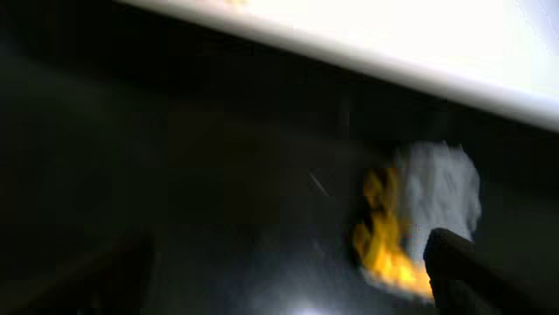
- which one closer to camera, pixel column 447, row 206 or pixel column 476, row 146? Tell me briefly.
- The nearer one is pixel column 447, row 206.
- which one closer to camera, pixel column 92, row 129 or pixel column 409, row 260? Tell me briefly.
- The nearer one is pixel column 409, row 260.
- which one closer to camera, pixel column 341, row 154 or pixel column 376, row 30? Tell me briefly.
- The nearer one is pixel column 376, row 30.
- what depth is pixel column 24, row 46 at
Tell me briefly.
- It's 26.1 cm away.
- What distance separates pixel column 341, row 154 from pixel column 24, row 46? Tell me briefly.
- Around 31.0 cm, point to point.
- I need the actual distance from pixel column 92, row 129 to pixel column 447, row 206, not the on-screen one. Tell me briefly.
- About 28.5 cm, straight-line.
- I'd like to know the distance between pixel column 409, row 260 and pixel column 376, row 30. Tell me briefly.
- Around 15.5 cm.
